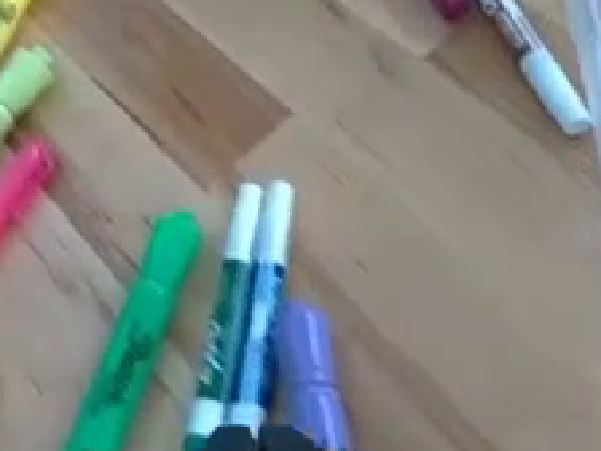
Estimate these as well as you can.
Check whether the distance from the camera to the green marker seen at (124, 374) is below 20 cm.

Nope.

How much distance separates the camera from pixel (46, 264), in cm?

31.5 cm.

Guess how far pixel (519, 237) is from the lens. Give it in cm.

27.8 cm.

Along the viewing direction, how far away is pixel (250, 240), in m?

0.291 m.

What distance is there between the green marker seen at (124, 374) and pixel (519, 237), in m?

0.129 m.

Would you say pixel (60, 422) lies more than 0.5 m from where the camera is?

Nope.

